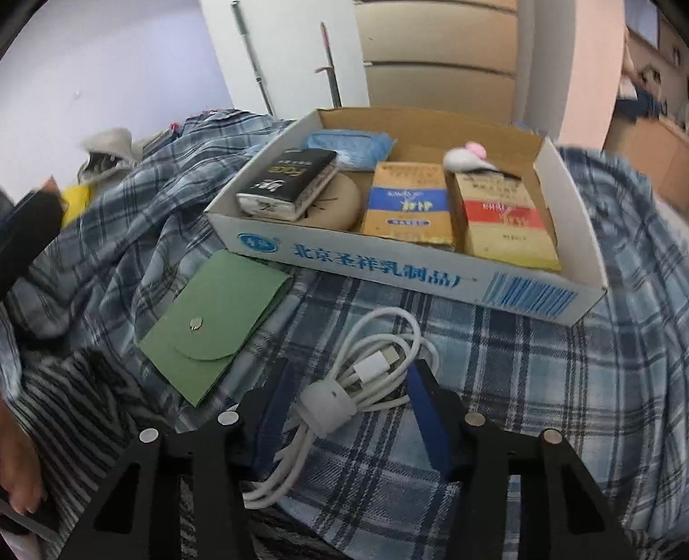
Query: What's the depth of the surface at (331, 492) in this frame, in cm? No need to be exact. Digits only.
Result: 10
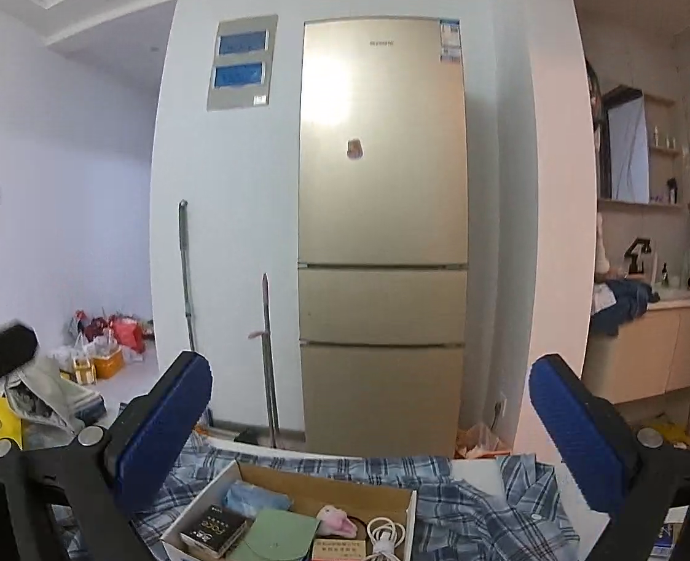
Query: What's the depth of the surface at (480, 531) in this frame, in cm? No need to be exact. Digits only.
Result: 34
